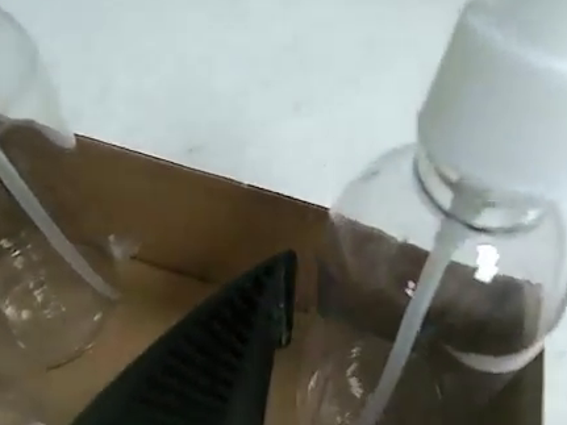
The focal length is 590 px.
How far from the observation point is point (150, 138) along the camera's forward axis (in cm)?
23.2

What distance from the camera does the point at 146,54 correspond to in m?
0.261

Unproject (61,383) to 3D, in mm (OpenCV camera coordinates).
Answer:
(-61, 47, 172)

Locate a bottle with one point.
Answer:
(466,267)

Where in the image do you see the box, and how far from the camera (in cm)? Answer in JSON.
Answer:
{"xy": [178, 208], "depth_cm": 17.0}

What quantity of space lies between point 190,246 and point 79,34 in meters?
0.132

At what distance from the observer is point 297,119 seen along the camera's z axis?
0.811 ft

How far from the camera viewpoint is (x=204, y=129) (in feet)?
0.780

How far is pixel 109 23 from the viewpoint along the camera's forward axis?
271 millimetres

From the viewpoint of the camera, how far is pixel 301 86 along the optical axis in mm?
260

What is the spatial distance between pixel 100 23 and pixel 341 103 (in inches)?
4.39

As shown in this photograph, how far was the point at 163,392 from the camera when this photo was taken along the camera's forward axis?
3.68 inches

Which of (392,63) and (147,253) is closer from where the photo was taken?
(147,253)

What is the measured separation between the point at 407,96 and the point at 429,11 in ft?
0.237

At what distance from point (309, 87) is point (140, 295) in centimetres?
12.0

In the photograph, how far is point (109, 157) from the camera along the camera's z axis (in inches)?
6.18

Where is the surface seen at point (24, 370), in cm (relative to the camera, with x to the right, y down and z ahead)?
(-7.0, 4.3, 17.2)

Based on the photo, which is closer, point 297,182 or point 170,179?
point 170,179
